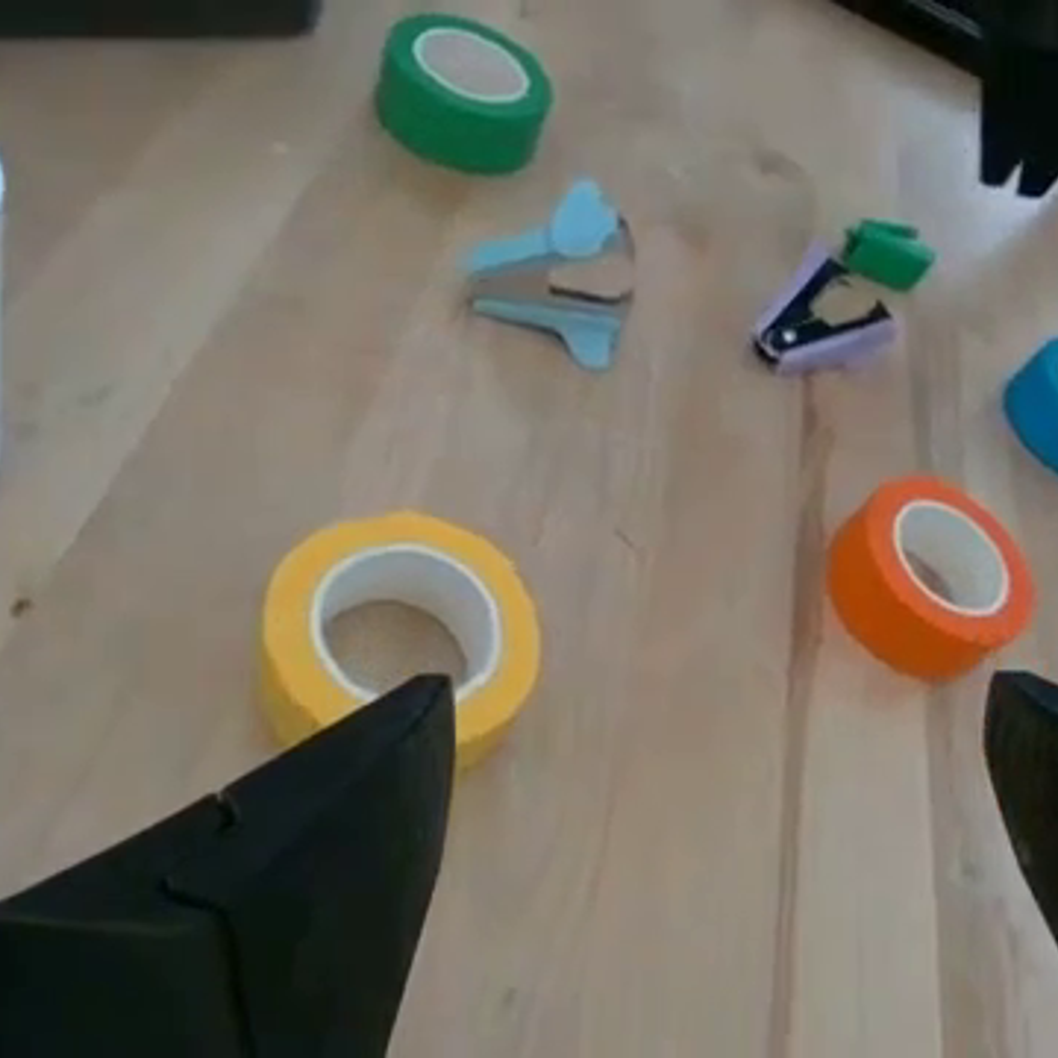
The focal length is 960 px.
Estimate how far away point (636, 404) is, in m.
0.316
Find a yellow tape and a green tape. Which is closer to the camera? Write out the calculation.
Yellow tape: at (407, 559), depth ≈ 22.5 cm
Green tape: at (465, 92), depth ≈ 33.9 cm
Compare the depths: 22.5 < 33.9
Closer to the camera: yellow tape
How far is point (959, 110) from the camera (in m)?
0.556
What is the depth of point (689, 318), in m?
0.351
